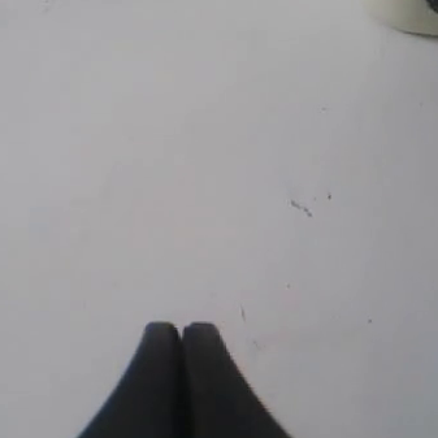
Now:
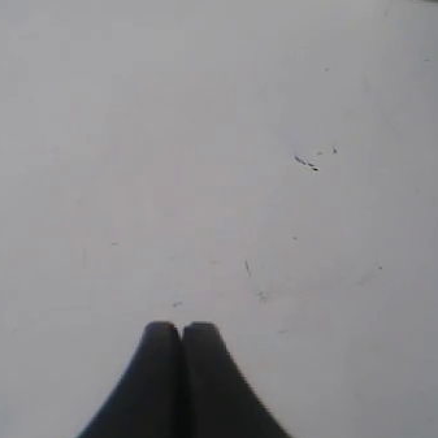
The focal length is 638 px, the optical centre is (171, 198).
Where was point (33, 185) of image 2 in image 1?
[38, 219]
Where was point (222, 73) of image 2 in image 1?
[223, 108]
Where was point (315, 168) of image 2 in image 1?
[309, 213]
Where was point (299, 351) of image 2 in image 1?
[290, 402]
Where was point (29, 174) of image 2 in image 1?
[34, 208]
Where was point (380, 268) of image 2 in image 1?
[368, 320]
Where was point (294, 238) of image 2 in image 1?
[288, 285]
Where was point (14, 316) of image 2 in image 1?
[21, 356]
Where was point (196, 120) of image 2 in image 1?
[197, 157]
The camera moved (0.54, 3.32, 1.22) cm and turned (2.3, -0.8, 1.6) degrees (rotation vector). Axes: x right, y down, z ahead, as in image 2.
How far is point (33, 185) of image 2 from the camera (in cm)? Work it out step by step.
Same point in image 1: (38, 219)
Lens distortion: small
Corrected for the turn = (38, 219) rotated by (-2.3, 0.8, -1.6) degrees = (48, 248)
Parallax in y = 248 - 185 = 63 px
Pixels from centre = 248 - 198 = 50 px
Depth = (focal length × move down - pixels from centre × move ahead) / parallax = (638 × 3.32 - 50 × 1.22) / 63 = (2118.16 - 61) / 63 = 2057.16 / 63 = 32.7 cm
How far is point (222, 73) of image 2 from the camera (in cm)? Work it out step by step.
Same point in image 1: (223, 108)
Lens distortion: small
Corrected for the turn = (223, 108) rotated by (-2.3, 0.8, -1.6) degrees = (230, 132)
Parallax in y = 132 - 73 = 59 px
Pixels from centre = 132 - 198 = -66 px
Depth = (focal length × move down - pixels from centre × move ahead) / parallax = (638 × 3.32 - (-66) × 1.22) / 59 = (2118.16 - (-80.52)) / 59 = 2198.68 / 59 = 37.3 cm
